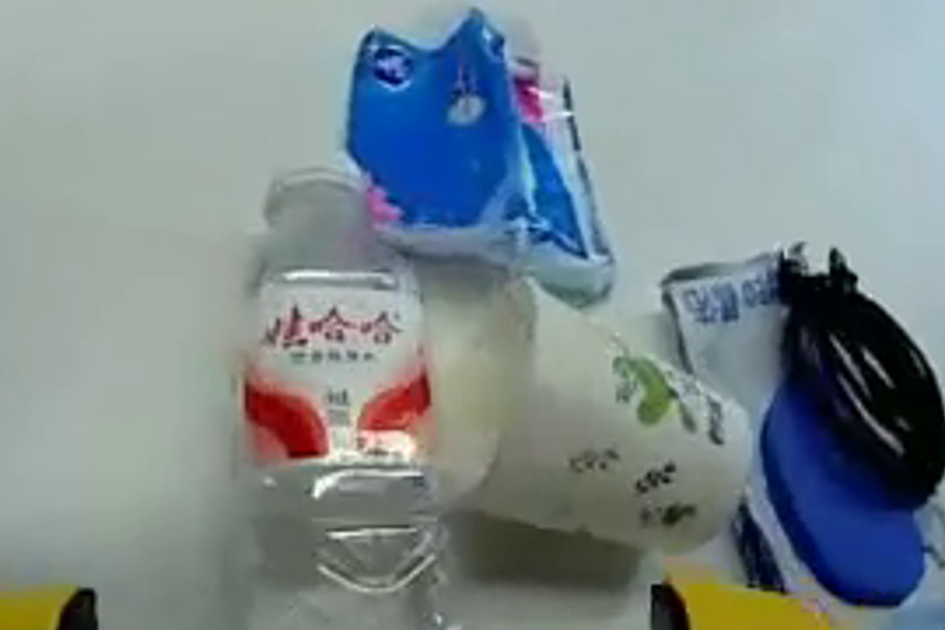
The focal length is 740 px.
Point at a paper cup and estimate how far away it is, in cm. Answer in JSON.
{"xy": [614, 449], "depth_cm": 17.4}
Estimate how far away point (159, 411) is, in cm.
21.1
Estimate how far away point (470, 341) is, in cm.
25.3
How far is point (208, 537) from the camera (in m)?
0.192
